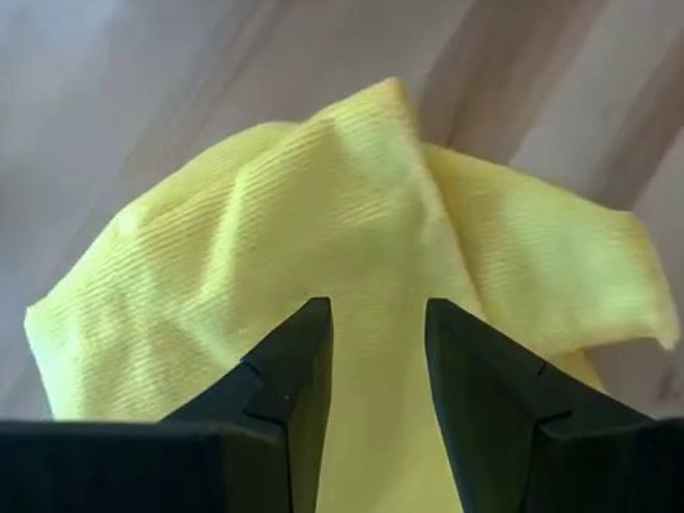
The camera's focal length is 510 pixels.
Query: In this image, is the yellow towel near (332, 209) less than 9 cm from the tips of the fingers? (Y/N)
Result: Y.
